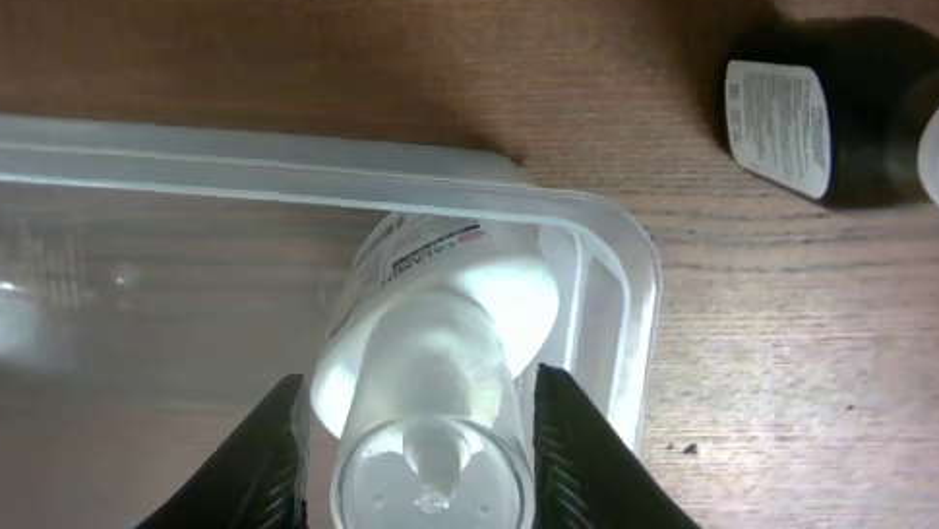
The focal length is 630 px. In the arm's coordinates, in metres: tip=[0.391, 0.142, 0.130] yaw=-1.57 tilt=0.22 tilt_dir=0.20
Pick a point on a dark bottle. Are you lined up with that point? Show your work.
Dark bottle: pixel (839, 123)
Going straight down, the gripper lands at: (395, 409)
Offset right in the image ≈ 0.103 m
Offset up in the image ≈ 0.036 m
Image right, in the arm's axes = (cos(yaw), sin(yaw)) = (cos(-1.57), sin(-1.57)) = (0.001, -1.000)
Image up, in the arm's axes = (-sin(yaw), cos(yaw)) = (1.000, 0.001)
Move = offset right · image right + offset up · image up = 0.103 · (0.001, -1.000) + 0.036 · (1.000, 0.001) = (0.036, -0.103) m
New position = tip + move = (0.391, 0.142) + (0.036, -0.103) = (0.427, 0.039) m
Length of the move = √(0.036² + (-0.103)²) = 0.109 m
Lined up (within 0.02 m)? 0.109 ≥ 0.02, so no
